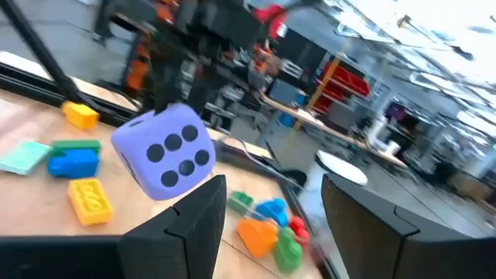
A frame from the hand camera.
Getting the TCP in line with the yellow brick at (91, 205) takes 21.3 cm left and 13.3 cm down.
The green brick at (60, 146) is located 38.7 cm from the end effector's fingertips.
The yellow brick at (91, 205) lies ahead of the gripper tips, along the gripper axis, by 17.0 cm.
